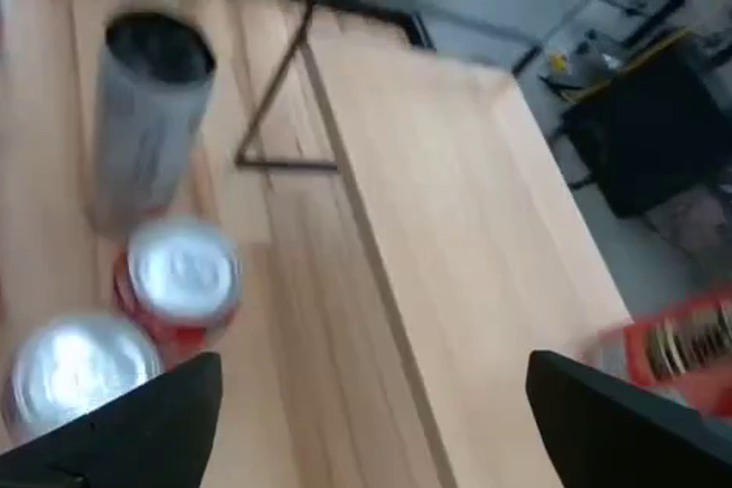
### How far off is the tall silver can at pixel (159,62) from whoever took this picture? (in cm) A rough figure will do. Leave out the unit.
25

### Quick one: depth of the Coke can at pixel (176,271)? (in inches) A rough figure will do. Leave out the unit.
10

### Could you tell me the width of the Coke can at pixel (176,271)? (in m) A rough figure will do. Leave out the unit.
0.06

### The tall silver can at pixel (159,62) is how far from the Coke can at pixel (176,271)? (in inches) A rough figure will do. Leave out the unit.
4

